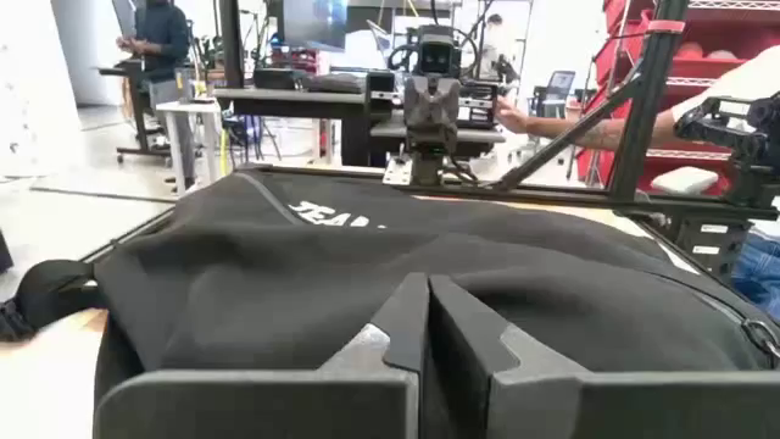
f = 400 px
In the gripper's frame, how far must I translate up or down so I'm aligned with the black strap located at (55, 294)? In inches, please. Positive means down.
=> 4.9
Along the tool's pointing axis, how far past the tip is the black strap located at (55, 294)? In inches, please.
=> 8.3
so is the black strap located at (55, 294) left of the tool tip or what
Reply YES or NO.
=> YES
